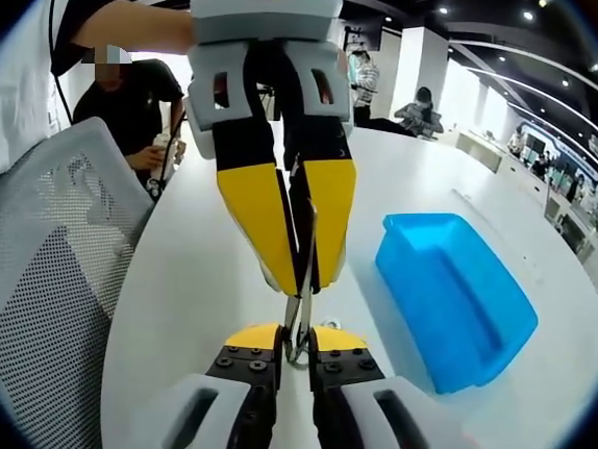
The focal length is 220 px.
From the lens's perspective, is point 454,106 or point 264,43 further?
point 454,106

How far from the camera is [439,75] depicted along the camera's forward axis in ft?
9.229

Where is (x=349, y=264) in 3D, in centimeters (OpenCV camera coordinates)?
(5.0, 3.9, 21.4)

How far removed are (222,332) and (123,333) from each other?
0.089m

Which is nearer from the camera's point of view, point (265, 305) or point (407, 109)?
point (265, 305)

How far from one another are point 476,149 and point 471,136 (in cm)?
20.1

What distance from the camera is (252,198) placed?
71 millimetres

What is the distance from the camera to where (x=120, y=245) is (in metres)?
0.194

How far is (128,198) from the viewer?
0.724 ft

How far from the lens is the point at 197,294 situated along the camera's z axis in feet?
0.545

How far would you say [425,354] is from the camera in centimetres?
13.2

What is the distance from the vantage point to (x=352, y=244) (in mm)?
237

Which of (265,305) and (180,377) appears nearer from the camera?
(180,377)

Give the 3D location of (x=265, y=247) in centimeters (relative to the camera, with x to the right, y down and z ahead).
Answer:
(-1.1, 0.7, 7.1)

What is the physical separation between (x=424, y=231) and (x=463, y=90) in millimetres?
5357

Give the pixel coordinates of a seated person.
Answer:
(133, 107)

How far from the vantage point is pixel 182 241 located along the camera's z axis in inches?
8.40
